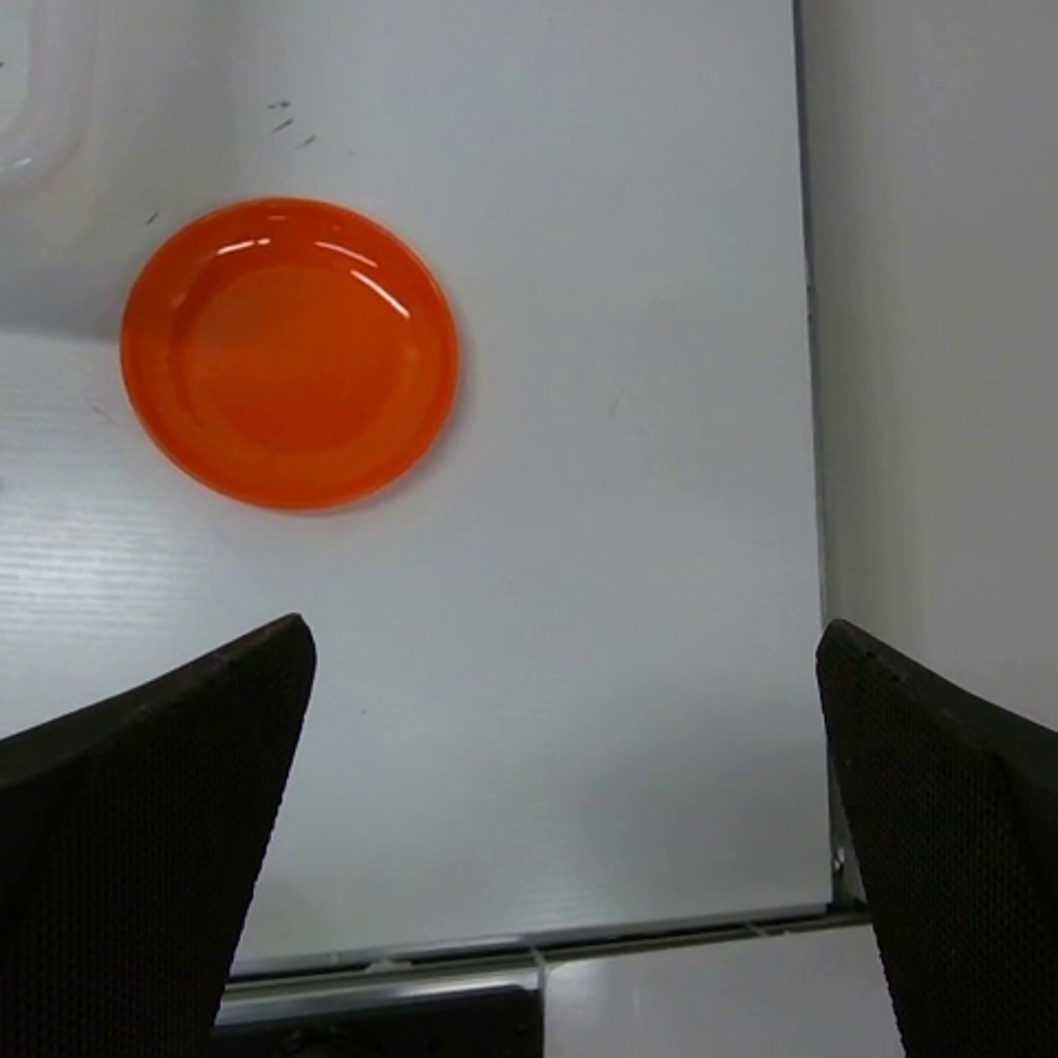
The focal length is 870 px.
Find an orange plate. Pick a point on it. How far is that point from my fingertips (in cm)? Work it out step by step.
Where the fingertips would meet: at (562, 634), depth ≈ 14.9 cm
Orange plate: at (292, 347), depth ≈ 41.2 cm
Forward = object depth - fingertip depth = 41.2 - 14.9 = 26.3 cm
Right of the fingertips ≈ -14.0 cm
Down from the fingertips ≈ -10.3 cm
Total distance = √(forward² + right² + down²) = √(26.3² + (-14.0)² + (-10.3)²) = 31.5 cm
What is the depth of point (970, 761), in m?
0.087
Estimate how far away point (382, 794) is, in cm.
40.3
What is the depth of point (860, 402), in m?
0.482
